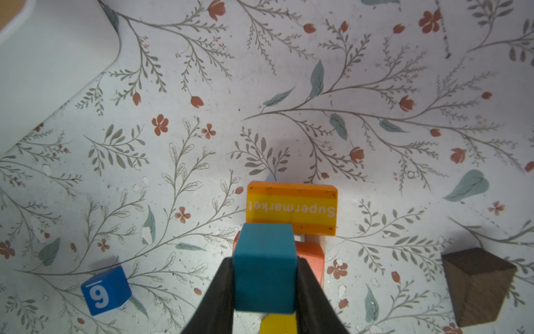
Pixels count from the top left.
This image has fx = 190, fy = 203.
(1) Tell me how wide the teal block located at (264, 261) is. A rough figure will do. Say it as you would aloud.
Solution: one inch
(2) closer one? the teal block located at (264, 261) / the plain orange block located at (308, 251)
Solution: the teal block
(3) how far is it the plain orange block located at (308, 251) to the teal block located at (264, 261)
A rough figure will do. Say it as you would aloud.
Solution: two inches
